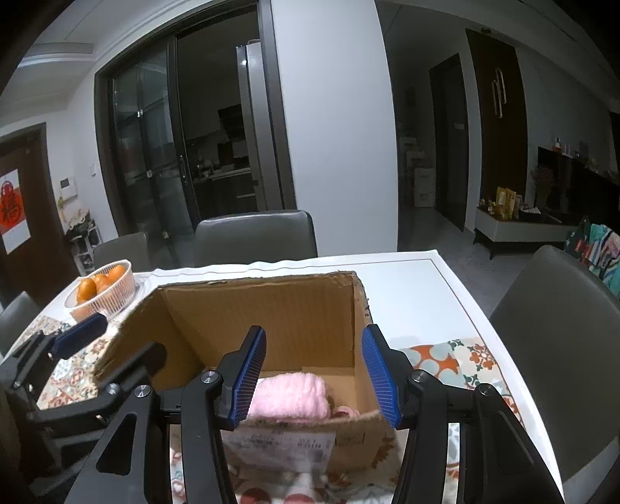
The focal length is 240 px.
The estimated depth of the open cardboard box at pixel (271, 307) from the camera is 23.8 centimetres.
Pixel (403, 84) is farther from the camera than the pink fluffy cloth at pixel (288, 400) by 252.9 centimetres.
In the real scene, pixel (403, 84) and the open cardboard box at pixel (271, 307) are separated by 384.2 centimetres, point to point.
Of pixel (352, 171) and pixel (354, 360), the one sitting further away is pixel (352, 171).
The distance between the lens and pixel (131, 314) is 19.0 centimetres.
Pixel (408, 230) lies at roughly 253.3 centimetres from the camera.
